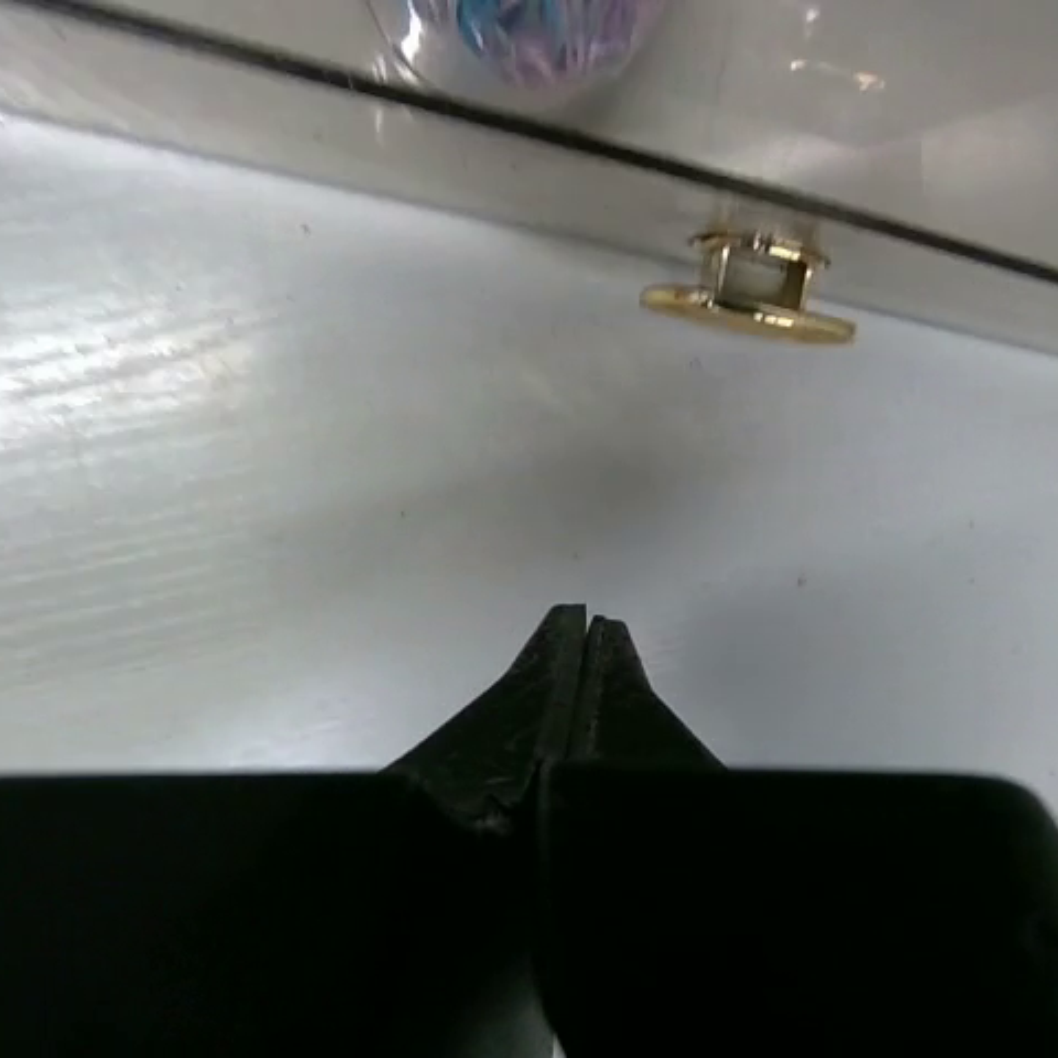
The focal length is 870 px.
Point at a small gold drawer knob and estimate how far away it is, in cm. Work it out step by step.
Location: (757, 276)
Edge pixels: (744, 332), (765, 235)
Span in pixels = sqrt((765 - 744)**2 + (332 - 235)**2) = 99 px
True span ~ 1.8 cm
Depth = focal length * true span / span in pixels = 870 * 1.8 / 99 = 15.8 cm
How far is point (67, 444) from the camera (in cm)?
16.9
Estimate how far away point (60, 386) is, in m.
0.17
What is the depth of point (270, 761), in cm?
19.3
